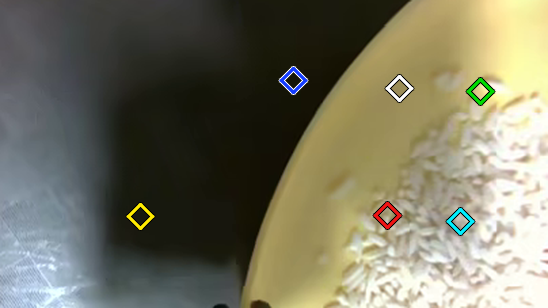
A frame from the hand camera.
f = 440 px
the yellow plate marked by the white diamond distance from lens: 9.6 cm
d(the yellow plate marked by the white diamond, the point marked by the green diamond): 1.8 cm
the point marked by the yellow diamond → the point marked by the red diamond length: 5.8 cm
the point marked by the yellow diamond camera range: 10.5 cm
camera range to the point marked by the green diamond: 10.0 cm
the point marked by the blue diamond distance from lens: 10.9 cm
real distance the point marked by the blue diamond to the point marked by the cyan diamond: 5.0 cm
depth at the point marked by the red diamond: 9.9 cm
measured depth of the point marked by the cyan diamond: 10.2 cm
